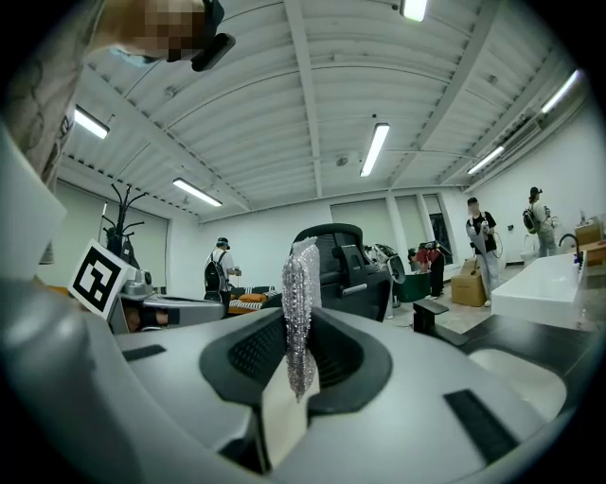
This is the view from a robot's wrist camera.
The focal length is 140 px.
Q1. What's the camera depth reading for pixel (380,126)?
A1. 1.37 meters

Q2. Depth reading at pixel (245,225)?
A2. 3.75 meters

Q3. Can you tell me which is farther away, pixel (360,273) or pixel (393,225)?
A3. pixel (393,225)

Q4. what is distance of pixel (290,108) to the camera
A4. 1.38 meters

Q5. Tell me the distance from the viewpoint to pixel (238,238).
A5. 3.71 meters

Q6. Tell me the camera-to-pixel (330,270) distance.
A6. 0.42 meters

